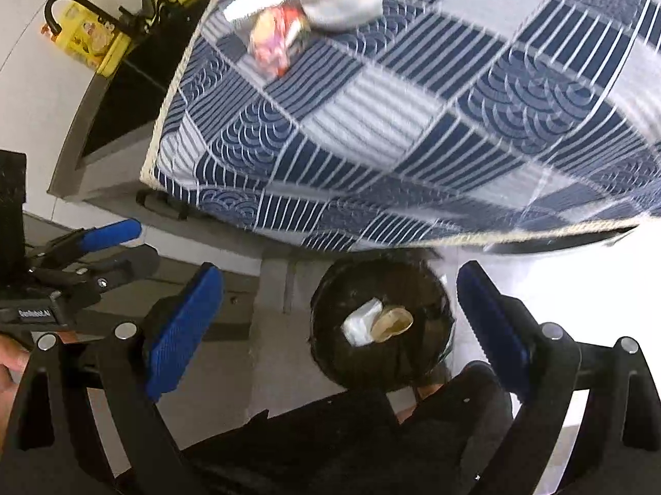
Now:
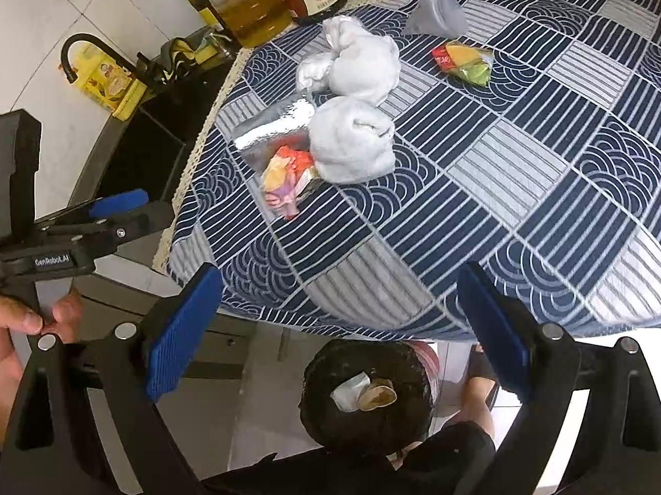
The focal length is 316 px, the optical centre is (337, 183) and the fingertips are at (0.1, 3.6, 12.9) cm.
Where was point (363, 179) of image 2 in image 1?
[352, 20]
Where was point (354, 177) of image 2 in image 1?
[344, 14]
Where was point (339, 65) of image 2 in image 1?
out of view
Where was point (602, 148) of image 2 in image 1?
out of view
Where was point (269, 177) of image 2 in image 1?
[259, 29]
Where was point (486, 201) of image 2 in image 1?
[477, 22]
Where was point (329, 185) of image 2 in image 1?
[318, 35]
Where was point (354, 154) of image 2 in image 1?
out of view
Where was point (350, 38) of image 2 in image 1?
out of view
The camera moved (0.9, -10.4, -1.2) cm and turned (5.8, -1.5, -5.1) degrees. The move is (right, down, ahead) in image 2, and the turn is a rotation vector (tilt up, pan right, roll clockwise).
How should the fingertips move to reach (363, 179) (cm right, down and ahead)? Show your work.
Match in image 1: (352, 20)
Lens distortion: too large to triangulate
Depth ~ 25.4 cm
Right of the camera = (x - centre x) * depth / focal length = (363 - 337) * 25.4 / 316 = 2.1 cm
Down from the camera = (y - centre y) * depth / focal length = (179 - 183) * 25.4 / 316 = -0.3 cm
From the fingertips = (right, down, depth) - fingertips = (2.1, -0.3, 25.4) - (0.1, 3.6, 12.9) = (2.0, -3.9, 12.5) cm
Would closing now pinch that exact spot? no
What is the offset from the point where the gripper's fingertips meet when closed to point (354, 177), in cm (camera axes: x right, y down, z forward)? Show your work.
Match in image 1: (344, 14)
Lens distortion: too large to triangulate
Depth ~ 24.7 cm
Right of the camera = (x - centre x) * depth / focal length = (354 - 337) * 24.7 / 316 = 1.3 cm
Down from the camera = (y - centre y) * depth / focal length = (177 - 183) * 24.7 / 316 = -0.5 cm
From the fingertips = (right, down, depth) - fingertips = (1.3, -0.5, 24.7) - (0.1, 3.6, 12.9) = (1.2, -4.1, 11.8) cm
Would closing now pinch that exact spot? no
